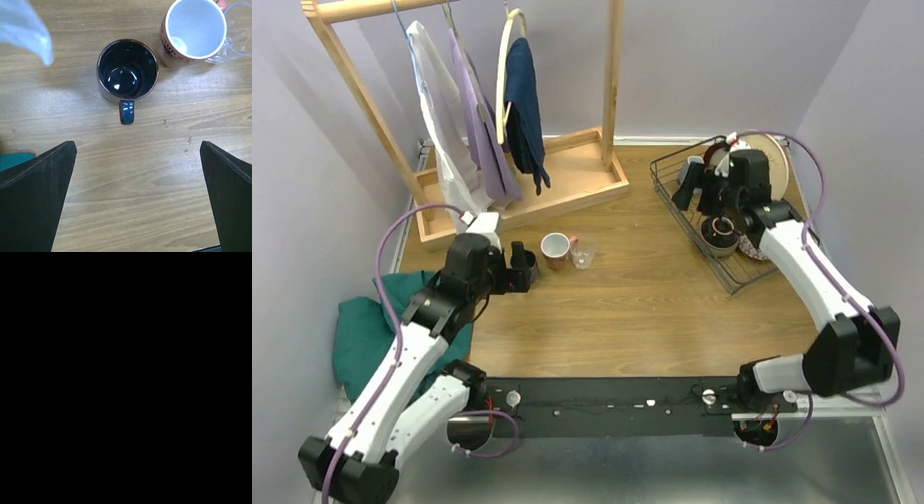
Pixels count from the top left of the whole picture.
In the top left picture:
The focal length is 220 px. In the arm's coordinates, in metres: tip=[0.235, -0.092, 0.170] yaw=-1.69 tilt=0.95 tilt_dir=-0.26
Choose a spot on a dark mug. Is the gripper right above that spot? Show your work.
Dark mug: at (127, 73)
Spot straight below the gripper: (119, 138)
Error right in the picture ≈ 0.009 m
Error up in the picture ≈ 0.086 m
Picture right, in the arm's axes = (cos(yaw), sin(yaw)) = (cos(-1.69), sin(-1.69)) = (-0.119, -0.993)
Picture up, in the arm's axes = (-sin(yaw), cos(yaw)) = (0.993, -0.119)
Move = error right × picture right + error up × picture up = 0.009 × (-0.119, -0.993) + 0.086 × (0.993, -0.119) = (0.084, -0.019) m
Target = tip + move = (0.235, -0.092) + (0.084, -0.019) = (0.319, -0.111) m
Distance to move = √(0.084² + (-0.019)²) = 0.086 m
Lined up (within 0.02 m)? 0.086 ≥ 0.02, so no
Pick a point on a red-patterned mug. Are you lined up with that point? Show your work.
Red-patterned mug: at (194, 27)
Spot straight below the gripper: (119, 138)
Error right in the picture ≈ 0.086 m
Error up in the picture ≈ 0.137 m
Picture right, in the arm's axes = (cos(yaw), sin(yaw)) = (cos(-1.69), sin(-1.69)) = (-0.119, -0.993)
Picture up, in the arm's axes = (-sin(yaw), cos(yaw)) = (0.993, -0.119)
Move = error right × picture right + error up × picture up = 0.086 × (-0.119, -0.993) + 0.137 × (0.993, -0.119) = (0.126, -0.102) m
Target = tip + move = (0.235, -0.092) + (0.126, -0.102) = (0.361, -0.194) m
Distance to move = √(0.126² + (-0.102)²) = 0.162 m
Lined up (within 0.02 m)? 0.162 ≥ 0.02, so no
